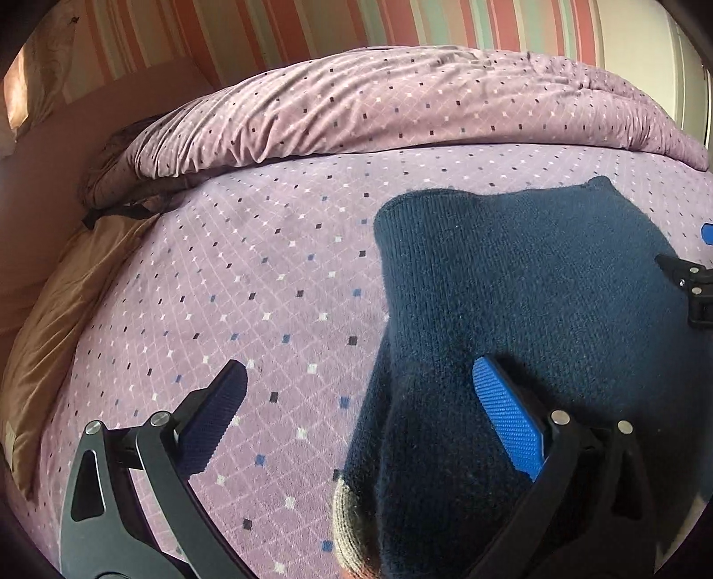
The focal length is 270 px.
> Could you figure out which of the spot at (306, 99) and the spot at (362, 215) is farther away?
I'd go with the spot at (306, 99).
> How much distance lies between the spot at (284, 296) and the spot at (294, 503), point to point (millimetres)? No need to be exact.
I get 175 mm.
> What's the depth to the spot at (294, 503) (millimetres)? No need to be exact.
124 mm, roughly.
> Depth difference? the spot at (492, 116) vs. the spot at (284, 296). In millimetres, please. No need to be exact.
By about 101 mm.
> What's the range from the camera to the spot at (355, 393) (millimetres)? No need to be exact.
It's 172 mm away.
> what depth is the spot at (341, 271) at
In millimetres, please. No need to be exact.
It's 253 mm away.
